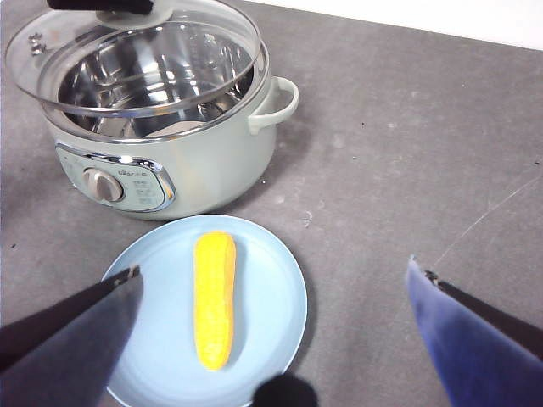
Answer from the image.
If you crop this photo from the top edge downward, is the knob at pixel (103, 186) the last of the two to be cut away, compared with the smooth yellow-orange oblong corn?
Answer: No.
If the robot visits the knob first and then the smooth yellow-orange oblong corn, which way does it travel between them, right or left?
Answer: Right.
If I put my fingers on the right side of the smooth yellow-orange oblong corn, from the camera's view, are they between the smooth yellow-orange oblong corn and the knob?
Answer: No.
